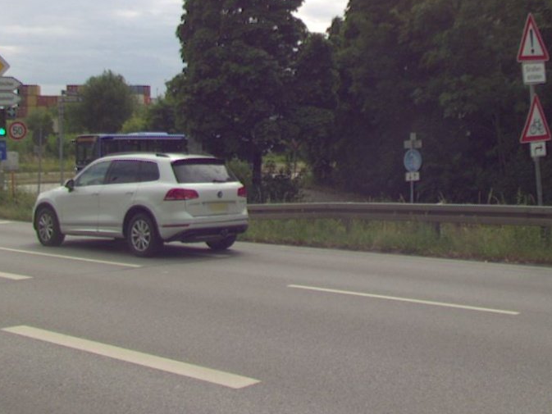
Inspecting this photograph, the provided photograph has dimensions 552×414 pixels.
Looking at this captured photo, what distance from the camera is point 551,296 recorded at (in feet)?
30.3

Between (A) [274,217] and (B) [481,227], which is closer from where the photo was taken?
(A) [274,217]

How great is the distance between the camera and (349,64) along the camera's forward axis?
28990mm

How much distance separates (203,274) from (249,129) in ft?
53.5

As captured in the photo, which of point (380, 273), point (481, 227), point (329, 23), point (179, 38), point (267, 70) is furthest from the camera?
point (329, 23)

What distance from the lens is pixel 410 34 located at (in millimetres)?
28952

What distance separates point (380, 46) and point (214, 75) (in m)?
6.06

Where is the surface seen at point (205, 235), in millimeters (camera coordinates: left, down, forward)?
(1065, 413, 12377)

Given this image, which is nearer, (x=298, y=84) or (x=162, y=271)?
(x=162, y=271)

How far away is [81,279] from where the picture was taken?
1095cm

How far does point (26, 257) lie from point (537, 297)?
28.0ft

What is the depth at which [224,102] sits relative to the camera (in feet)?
89.2

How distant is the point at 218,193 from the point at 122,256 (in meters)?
2.63

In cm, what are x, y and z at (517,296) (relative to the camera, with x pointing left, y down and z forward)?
(-271, 97, 930)

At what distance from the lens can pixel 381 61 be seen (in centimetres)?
3054

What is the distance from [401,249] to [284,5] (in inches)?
628

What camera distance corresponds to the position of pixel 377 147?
113 feet

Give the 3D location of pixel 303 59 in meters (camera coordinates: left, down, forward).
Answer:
(-0.94, -4.88, 27.62)

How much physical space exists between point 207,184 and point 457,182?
60.1 ft

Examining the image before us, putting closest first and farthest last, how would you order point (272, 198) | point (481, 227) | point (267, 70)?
point (272, 198) → point (481, 227) → point (267, 70)

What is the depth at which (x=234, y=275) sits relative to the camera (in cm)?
1129

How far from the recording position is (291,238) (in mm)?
13134

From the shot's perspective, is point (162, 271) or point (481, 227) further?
point (481, 227)
